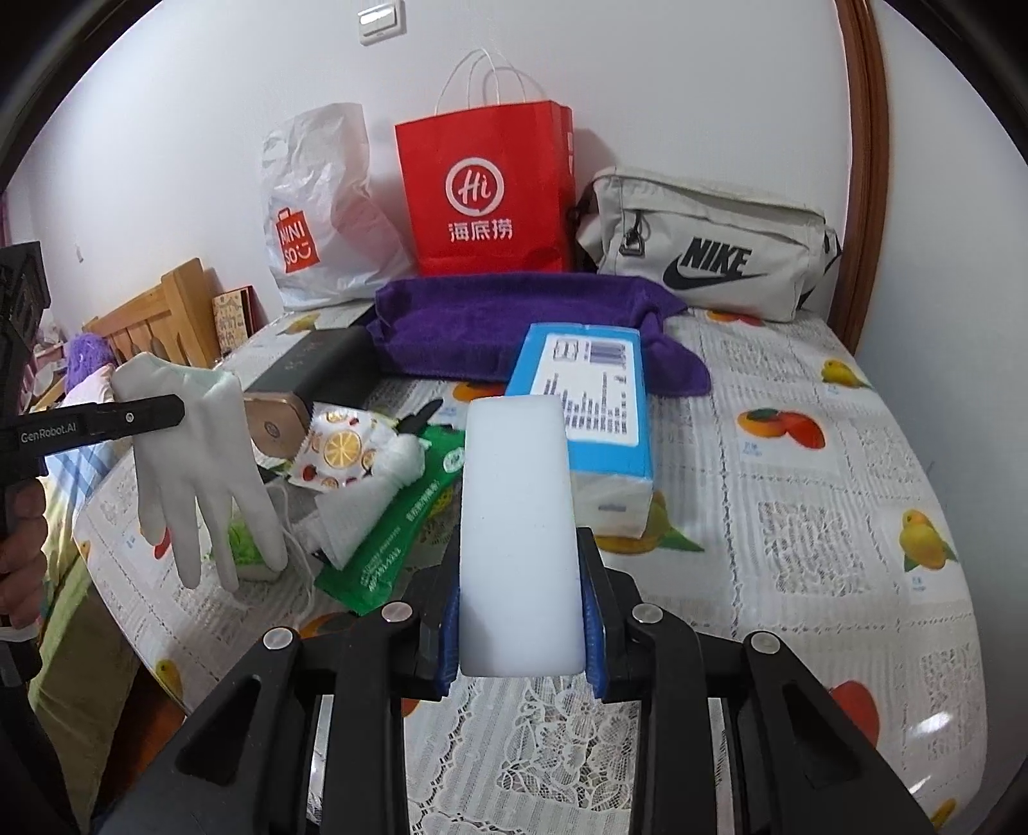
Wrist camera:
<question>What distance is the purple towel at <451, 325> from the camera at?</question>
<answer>17.8 inches</answer>
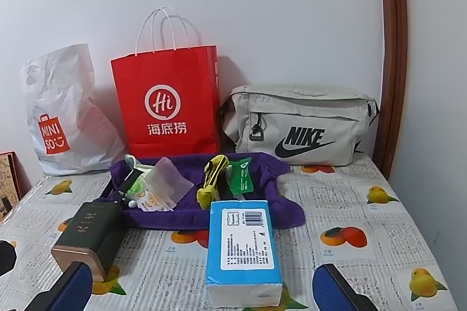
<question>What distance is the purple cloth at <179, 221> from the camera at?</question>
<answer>17.2 inches</answer>
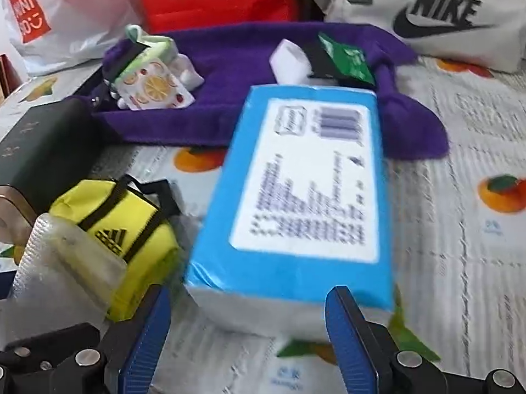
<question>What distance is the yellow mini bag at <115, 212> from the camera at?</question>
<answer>8.7 inches</answer>
